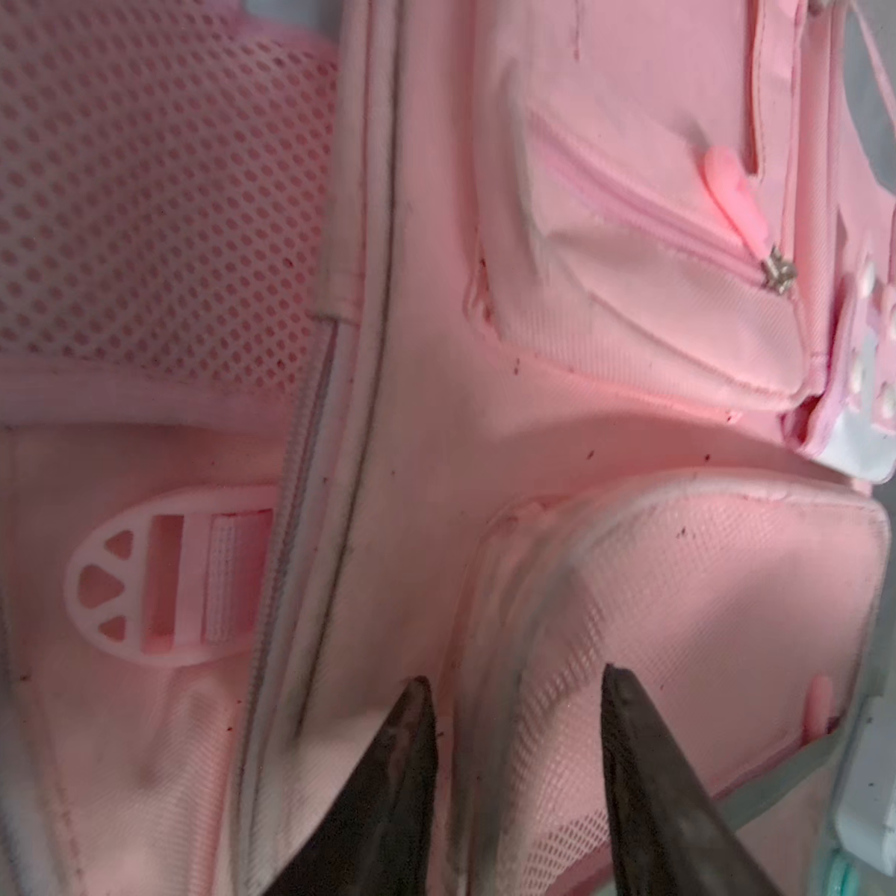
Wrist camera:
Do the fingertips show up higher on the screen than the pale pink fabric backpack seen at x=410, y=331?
no
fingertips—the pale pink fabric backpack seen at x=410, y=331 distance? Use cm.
approx 7.0 centimetres
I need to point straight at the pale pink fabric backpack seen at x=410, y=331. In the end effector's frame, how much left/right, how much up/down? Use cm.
left by 1.9 centimetres, up by 6.4 centimetres
